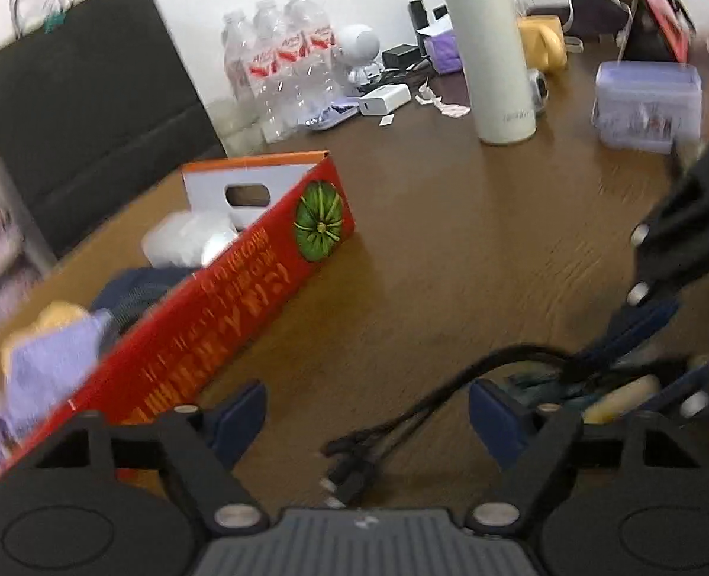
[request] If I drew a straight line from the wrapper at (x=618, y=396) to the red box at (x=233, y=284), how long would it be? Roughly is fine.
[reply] around 22 cm
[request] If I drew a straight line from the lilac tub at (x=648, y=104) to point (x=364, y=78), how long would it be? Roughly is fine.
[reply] around 53 cm
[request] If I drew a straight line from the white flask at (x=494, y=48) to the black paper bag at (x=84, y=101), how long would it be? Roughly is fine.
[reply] around 44 cm
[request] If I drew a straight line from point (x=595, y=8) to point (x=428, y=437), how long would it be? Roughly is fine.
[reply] around 88 cm
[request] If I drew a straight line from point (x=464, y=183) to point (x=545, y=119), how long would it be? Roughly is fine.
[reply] around 16 cm
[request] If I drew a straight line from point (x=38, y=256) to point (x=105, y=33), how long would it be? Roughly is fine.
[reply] around 31 cm
